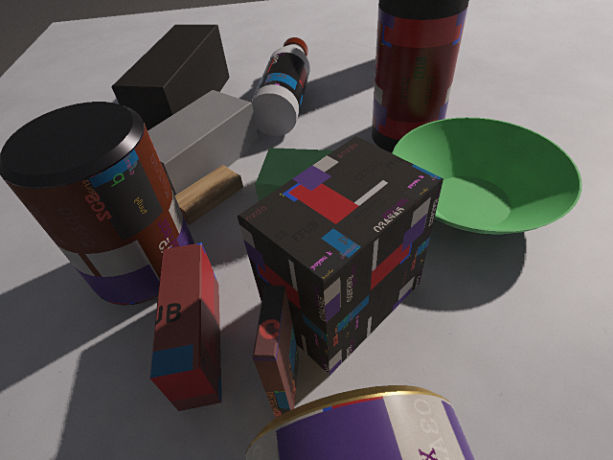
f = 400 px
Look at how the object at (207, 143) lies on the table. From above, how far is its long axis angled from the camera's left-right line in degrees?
Roughly 55°.

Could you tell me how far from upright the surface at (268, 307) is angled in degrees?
Roughly 90°.

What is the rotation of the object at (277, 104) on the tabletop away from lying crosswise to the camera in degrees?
Roughly 82°.

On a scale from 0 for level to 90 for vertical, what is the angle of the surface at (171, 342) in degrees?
Roughly 0°.

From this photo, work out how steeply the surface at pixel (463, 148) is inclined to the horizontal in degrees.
Roughly 43°.

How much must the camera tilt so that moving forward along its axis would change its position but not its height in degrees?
Roughly 47°.

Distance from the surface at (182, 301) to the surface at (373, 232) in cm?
Roughly 10.8 cm.

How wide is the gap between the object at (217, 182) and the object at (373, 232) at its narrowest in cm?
Roughly 10.4 cm.

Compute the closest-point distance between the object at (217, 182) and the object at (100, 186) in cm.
Roughly 0.7 cm.

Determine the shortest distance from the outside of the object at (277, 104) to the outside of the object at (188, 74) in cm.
Roughly 5.7 cm.

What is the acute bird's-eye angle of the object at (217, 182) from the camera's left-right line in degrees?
Roughly 47°.

